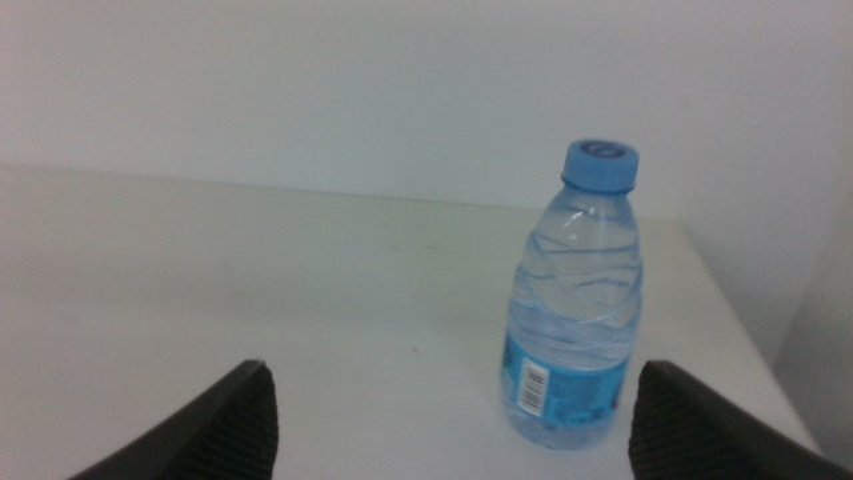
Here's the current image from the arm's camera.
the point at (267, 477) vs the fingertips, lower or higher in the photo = lower
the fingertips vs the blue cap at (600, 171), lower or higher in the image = lower
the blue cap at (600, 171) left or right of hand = right
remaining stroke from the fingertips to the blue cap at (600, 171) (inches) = 5.9
